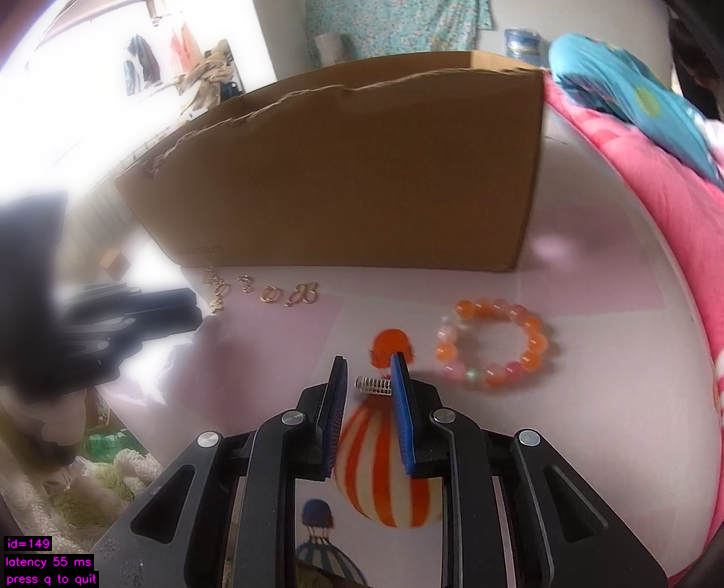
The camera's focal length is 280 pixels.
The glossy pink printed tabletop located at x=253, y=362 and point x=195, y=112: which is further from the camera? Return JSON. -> {"result": "point x=195, y=112"}
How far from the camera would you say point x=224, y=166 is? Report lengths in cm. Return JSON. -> {"result_cm": 11.9}
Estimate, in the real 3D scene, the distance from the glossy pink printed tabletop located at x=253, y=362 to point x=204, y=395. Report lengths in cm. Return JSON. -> {"result_cm": 4.0}
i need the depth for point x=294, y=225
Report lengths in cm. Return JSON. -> {"result_cm": 15.5}
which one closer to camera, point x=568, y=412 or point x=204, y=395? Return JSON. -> {"result": "point x=568, y=412"}
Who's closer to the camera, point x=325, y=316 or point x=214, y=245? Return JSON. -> {"result": "point x=325, y=316"}
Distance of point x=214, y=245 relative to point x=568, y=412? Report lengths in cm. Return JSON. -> {"result_cm": 24.2}
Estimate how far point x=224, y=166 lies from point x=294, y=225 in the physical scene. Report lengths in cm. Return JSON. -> {"result_cm": 5.4}
